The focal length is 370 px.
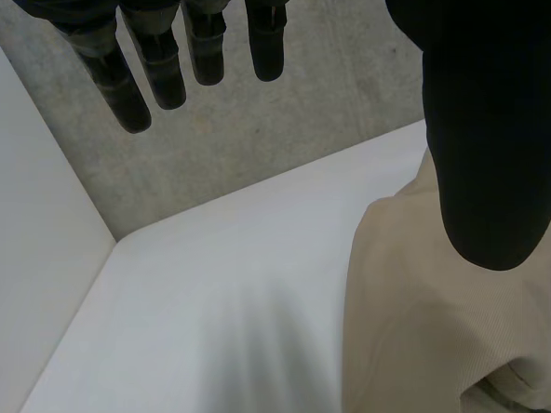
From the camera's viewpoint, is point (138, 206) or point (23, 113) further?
point (138, 206)

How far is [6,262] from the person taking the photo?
44.2cm

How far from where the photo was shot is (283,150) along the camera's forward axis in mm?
757

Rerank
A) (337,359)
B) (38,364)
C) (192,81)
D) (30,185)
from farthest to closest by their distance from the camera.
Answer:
1. (192,81)
2. (30,185)
3. (38,364)
4. (337,359)

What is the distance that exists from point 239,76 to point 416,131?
360 millimetres

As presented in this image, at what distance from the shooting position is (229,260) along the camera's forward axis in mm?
491

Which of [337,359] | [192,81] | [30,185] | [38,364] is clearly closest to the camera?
[337,359]

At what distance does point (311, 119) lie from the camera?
0.74m

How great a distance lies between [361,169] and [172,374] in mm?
439

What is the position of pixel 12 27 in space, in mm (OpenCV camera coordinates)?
(-443, -302, 616)

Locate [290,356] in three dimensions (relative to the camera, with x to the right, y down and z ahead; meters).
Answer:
(0.013, 0.125, 0.300)

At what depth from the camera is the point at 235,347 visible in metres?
0.33

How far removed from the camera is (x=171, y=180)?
74.5 cm

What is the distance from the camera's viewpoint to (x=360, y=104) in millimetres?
749

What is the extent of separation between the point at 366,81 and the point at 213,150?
33.6 cm

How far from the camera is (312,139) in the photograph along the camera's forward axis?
758mm

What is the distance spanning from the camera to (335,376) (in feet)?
0.88

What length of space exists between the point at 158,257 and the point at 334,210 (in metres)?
0.29

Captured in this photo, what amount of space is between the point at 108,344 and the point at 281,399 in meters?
0.25

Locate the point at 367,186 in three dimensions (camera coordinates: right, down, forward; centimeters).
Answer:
(14.0, -3.1, 55.8)

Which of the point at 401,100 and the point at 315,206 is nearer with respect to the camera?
the point at 315,206

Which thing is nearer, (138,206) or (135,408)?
(135,408)

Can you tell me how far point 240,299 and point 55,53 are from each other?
56.2 centimetres
